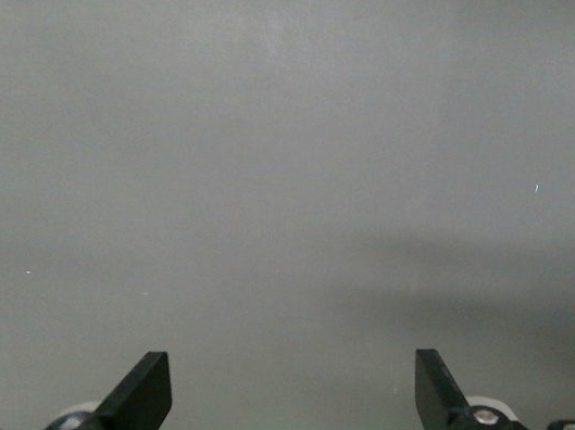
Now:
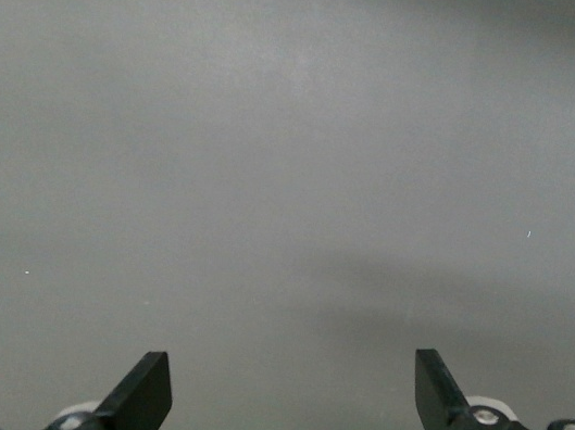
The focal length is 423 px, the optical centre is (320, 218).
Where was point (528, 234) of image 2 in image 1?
[536, 187]
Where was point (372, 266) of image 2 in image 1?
[370, 237]
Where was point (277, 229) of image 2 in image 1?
[268, 207]
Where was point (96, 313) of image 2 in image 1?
[98, 307]
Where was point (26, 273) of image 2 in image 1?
[27, 273]
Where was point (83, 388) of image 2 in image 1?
[95, 382]
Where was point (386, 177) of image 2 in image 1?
[375, 141]
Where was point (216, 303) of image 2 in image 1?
[215, 288]
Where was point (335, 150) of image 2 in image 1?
[318, 117]
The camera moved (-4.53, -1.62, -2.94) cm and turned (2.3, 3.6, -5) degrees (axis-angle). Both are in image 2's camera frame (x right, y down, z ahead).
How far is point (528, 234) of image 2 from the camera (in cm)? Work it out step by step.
Same point in image 1: (536, 187)
Lens distortion: small
With the camera's turn undone = (536, 187) rotated by (-2.3, -3.6, 5) degrees = (504, 222)
Parallax in x = 504 − 528 = -24 px
Pixels from centre = 504 − 320 = 184 px
Depth = (focal length × move right − pixels from centre × move ahead) ÷ parallax = (423 × (-4.53) − 184 × (-2.94)) ÷ (-24) = (-1916.19 − (-540.96)) ÷ (-24) = -1375.23 ÷ (-24) = 57.3 cm
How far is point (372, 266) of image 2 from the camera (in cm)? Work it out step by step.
Same point in image 1: (370, 237)
Lens distortion: small
With the camera's turn undone = (370, 237) rotated by (-2.3, -3.6, 5) degrees = (341, 257)
Parallax in x = 341 − 372 = -31 px
Pixels from centre = 341 − 320 = 21 px
Depth = (focal length × move right − pixels from centre × move ahead) ÷ parallax = (423 × (-4.53) − 21 × (-2.94)) ÷ (-31) = (-1916.19 − (-61.74)) ÷ (-31) = -1854.45 ÷ (-31) = 59.8 cm
